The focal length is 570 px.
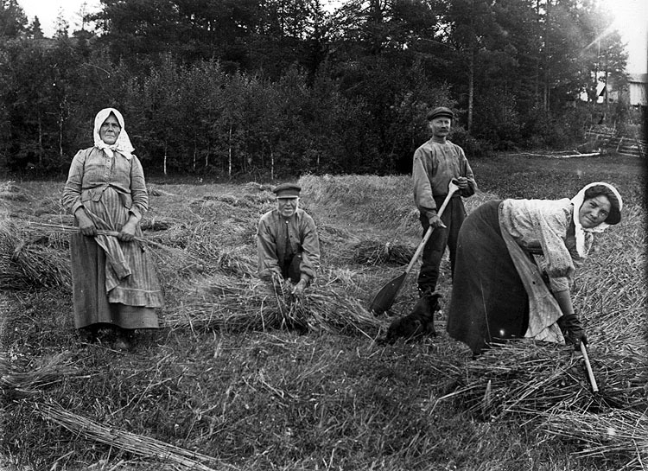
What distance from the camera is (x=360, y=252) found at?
6.79m

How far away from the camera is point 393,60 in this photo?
21.5m

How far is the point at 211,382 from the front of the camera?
3.12 m

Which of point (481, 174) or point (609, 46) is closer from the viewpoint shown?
point (609, 46)

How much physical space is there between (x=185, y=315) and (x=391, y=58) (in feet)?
63.0

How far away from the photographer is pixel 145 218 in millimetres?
7883

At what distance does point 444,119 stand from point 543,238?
220cm

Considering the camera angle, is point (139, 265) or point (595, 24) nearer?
point (139, 265)

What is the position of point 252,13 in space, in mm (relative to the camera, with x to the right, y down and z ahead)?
(-3096, -9644, 24875)

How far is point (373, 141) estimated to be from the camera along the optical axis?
19516mm

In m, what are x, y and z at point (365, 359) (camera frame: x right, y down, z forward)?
(0.25, 0.75, 3.45)

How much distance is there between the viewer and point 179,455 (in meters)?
2.42

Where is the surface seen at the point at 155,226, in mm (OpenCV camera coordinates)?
(-2210, -113, 7492)

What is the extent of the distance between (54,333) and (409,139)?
16306 mm

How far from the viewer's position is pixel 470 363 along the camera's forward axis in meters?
3.06

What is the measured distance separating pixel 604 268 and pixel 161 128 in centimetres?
1494

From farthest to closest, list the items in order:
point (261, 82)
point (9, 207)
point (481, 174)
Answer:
point (261, 82)
point (481, 174)
point (9, 207)

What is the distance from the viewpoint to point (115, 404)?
2.87 metres

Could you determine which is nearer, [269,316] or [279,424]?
[279,424]

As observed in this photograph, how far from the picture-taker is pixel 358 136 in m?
19.7

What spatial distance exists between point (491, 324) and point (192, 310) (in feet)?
6.89

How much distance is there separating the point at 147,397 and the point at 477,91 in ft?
69.3

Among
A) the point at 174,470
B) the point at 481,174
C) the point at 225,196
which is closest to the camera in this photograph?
the point at 174,470
